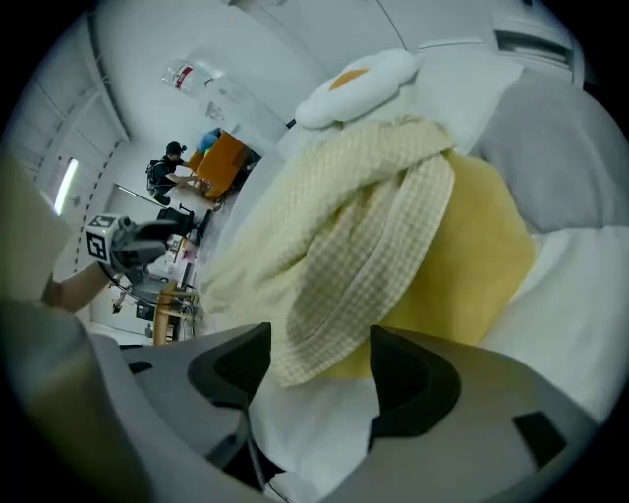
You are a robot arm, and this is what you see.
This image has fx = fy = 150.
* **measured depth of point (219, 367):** 45 millimetres
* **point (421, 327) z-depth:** 95 millimetres
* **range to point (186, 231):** 2535 millimetres
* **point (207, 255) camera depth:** 1767 millimetres
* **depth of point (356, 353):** 113 millimetres
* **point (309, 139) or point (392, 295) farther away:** Point (309, 139)
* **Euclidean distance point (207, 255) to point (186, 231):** 1579 millimetres
